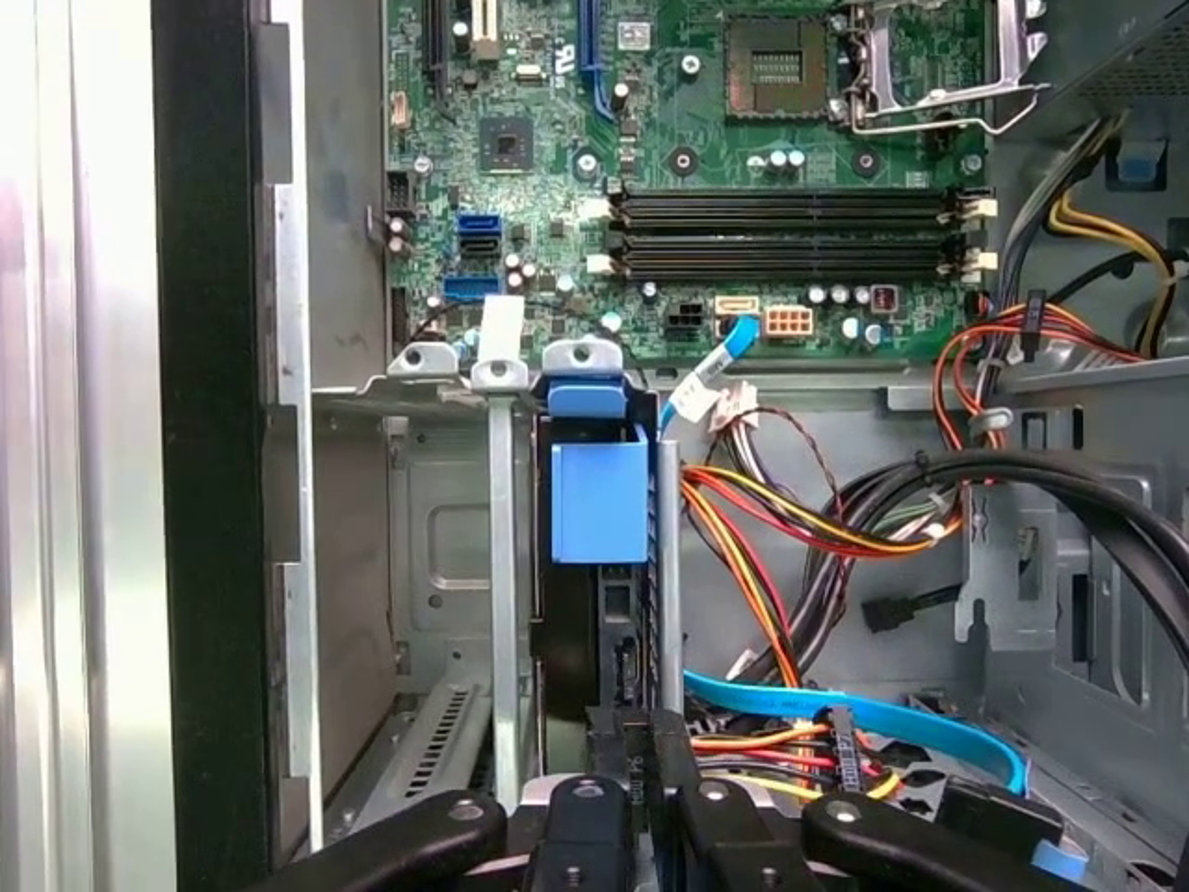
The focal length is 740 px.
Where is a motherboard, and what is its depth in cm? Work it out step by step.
Position in the image: (645, 168)
Edge pixels: (387, 182), (983, 182)
Span in pixels = 983 - 387 = 596 px
Physical span ≈ 24.1 cm
Depth = focal length * physical span / span in pixels = 740 * 24.1 / 596 = 29.9 cm
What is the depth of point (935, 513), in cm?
26.9
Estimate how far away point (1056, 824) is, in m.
0.111
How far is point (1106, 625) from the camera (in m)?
0.295
